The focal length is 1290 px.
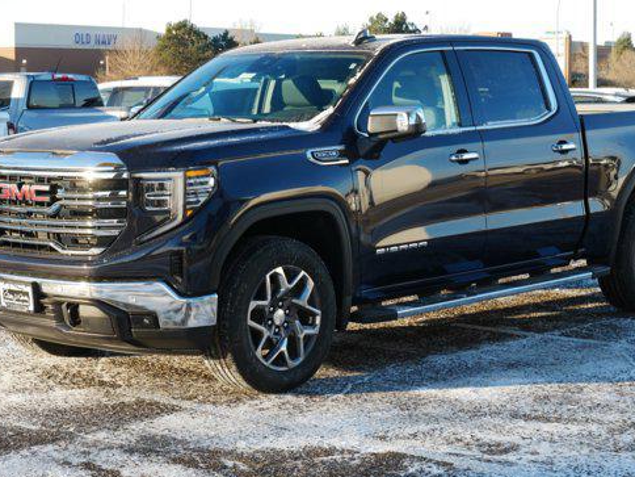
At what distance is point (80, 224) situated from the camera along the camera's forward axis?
6511 mm

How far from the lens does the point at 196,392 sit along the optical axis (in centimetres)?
696

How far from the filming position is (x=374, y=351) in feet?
26.2

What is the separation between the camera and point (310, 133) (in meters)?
7.01

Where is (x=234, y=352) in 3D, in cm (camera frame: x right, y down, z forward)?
(-42, 58, 658)

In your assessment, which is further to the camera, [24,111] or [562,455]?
[24,111]

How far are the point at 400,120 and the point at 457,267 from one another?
1179 millimetres

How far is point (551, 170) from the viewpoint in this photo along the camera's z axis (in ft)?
27.5

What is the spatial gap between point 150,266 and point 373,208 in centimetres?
143

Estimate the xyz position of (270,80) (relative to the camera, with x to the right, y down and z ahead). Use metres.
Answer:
(-0.28, -0.94, 7.72)

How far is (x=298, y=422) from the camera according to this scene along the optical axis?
6295 mm

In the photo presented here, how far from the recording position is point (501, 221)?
805 cm

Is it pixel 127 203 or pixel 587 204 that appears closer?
pixel 127 203

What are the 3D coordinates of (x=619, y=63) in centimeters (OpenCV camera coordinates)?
(1867, -1077, 7954)

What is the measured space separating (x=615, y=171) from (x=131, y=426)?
4178 mm

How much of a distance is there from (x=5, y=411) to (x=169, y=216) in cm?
130

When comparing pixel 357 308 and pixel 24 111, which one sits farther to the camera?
pixel 24 111

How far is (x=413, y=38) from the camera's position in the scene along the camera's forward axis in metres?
7.88

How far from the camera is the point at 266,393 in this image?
22.4ft

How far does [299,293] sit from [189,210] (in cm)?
84

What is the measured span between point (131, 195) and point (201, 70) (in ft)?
7.40

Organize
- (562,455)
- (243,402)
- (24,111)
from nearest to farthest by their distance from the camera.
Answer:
(562,455), (243,402), (24,111)

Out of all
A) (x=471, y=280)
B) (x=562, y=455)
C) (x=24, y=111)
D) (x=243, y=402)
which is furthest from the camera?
(x=24, y=111)
